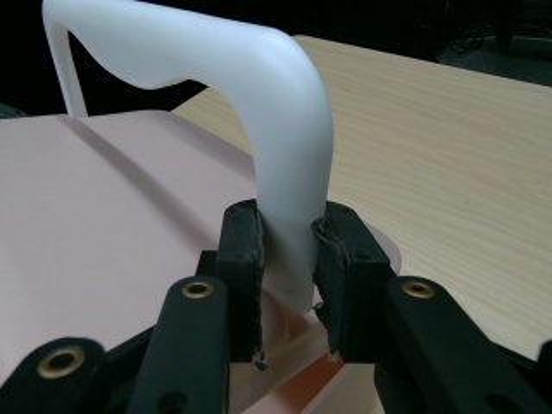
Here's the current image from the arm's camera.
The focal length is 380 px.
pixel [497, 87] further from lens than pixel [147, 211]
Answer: yep
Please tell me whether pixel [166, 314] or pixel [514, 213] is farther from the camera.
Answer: pixel [514, 213]
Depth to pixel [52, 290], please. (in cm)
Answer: 11 cm
